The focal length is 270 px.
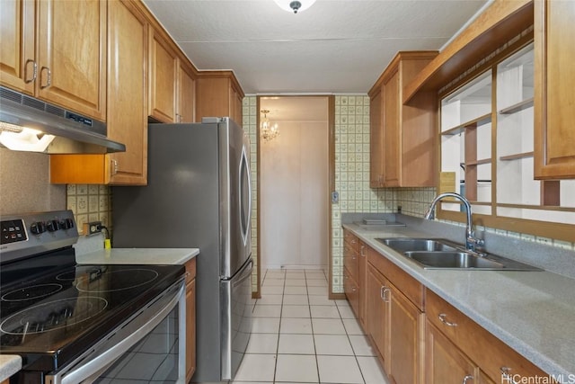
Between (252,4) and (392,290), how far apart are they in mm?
1921

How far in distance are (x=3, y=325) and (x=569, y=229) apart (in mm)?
2098

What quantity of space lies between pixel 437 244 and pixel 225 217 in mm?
1545

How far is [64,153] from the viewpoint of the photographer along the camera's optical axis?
4.38ft

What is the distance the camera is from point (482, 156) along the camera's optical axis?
6.41 ft

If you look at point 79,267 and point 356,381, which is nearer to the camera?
point 79,267

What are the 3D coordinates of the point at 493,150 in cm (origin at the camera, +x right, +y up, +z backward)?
(128, 26, -168)

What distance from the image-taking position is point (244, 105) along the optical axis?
10.5ft

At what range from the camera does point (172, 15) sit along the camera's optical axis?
1740mm

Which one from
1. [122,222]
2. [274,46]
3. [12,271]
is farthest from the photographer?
[274,46]

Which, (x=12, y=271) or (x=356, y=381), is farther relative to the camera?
(x=356, y=381)

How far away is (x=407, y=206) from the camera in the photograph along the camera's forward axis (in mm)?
2908

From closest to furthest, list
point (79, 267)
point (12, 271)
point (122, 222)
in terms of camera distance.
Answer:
1. point (12, 271)
2. point (79, 267)
3. point (122, 222)

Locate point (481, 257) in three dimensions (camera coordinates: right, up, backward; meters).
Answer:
(1.11, -0.38, -1.55)

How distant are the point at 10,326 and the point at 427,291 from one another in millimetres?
1498

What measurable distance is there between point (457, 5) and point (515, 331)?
1824mm

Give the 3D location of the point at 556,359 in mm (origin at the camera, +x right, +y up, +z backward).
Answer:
(618, -384, -621)

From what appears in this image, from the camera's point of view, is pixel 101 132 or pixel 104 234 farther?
pixel 104 234

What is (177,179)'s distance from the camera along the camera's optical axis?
5.75 feet

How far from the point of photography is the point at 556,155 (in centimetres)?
91

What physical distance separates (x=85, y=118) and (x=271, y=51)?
1.50 m

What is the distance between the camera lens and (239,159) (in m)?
1.96

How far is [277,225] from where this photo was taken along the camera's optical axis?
4438mm
